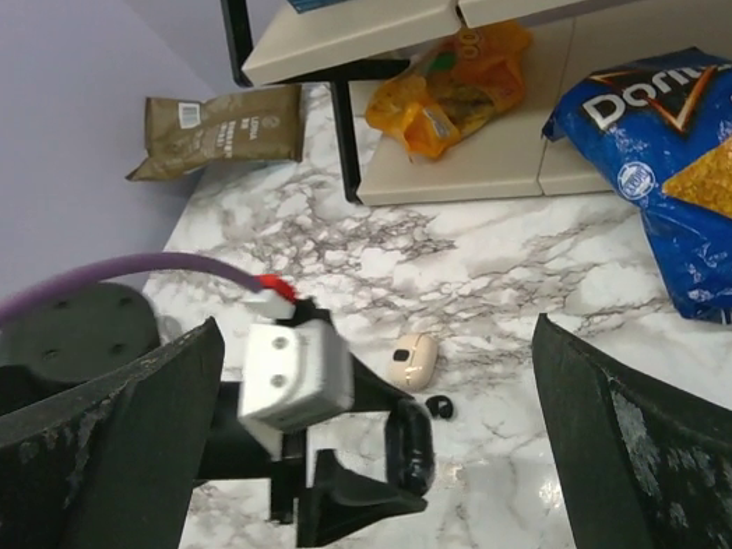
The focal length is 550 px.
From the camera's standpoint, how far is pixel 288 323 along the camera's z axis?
26.6 cm

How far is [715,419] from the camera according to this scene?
0.258 ft

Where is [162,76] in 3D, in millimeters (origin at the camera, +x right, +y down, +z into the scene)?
(-352, -345, 963)

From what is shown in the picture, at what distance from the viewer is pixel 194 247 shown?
0.871m

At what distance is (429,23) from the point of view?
40.8 cm

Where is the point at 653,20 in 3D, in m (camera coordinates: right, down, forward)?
(0.304, -0.270, 0.555)

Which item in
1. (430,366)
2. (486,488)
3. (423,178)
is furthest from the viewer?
(423,178)

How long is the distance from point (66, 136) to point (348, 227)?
47.4cm

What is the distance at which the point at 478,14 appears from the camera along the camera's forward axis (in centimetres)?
38.6

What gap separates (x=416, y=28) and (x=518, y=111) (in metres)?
0.223

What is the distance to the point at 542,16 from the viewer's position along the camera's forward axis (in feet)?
2.151

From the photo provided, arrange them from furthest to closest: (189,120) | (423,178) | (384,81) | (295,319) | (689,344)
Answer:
1. (189,120)
2. (384,81)
3. (423,178)
4. (689,344)
5. (295,319)

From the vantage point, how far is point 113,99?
0.897m

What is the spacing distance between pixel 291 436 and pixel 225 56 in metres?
0.838

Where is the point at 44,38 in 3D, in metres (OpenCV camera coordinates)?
(-0.471, -0.346, 0.818)

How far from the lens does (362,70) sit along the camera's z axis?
67.6 cm

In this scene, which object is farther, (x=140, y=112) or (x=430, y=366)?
(x=140, y=112)

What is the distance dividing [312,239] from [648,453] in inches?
25.88

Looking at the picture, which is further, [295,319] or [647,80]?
[647,80]

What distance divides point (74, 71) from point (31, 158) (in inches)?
6.08

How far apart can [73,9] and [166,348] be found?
3.040 ft

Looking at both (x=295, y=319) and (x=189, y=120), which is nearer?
(x=295, y=319)

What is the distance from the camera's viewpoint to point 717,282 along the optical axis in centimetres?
37.0
